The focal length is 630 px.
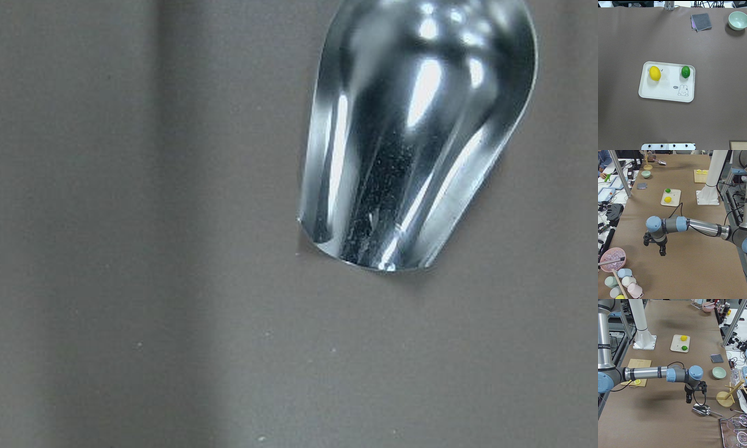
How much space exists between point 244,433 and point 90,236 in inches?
5.10

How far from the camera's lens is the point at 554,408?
326 millimetres

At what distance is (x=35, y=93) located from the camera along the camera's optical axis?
0.32m

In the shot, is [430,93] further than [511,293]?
No

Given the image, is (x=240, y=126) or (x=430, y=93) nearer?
(x=430, y=93)

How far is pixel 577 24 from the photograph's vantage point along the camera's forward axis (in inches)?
12.88

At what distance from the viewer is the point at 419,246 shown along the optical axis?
0.31 m

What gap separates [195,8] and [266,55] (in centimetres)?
4.2

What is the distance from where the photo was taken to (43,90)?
1.054 feet

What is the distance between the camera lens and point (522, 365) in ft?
1.07

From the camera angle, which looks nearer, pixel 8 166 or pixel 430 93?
pixel 430 93

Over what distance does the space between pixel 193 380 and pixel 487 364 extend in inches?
6.06

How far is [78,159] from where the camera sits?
321 millimetres

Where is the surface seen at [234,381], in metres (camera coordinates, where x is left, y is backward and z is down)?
(0.033, -0.323, 0.082)

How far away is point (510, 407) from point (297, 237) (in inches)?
5.64

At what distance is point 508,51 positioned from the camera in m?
0.29

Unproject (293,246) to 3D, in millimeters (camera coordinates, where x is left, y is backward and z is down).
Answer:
(3, -324, 12)

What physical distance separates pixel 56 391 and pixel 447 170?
22.7 centimetres

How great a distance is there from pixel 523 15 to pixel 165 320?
0.23 metres

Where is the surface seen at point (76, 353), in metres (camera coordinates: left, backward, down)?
(0.115, -0.321, 0.067)

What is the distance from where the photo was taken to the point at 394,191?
1.005ft
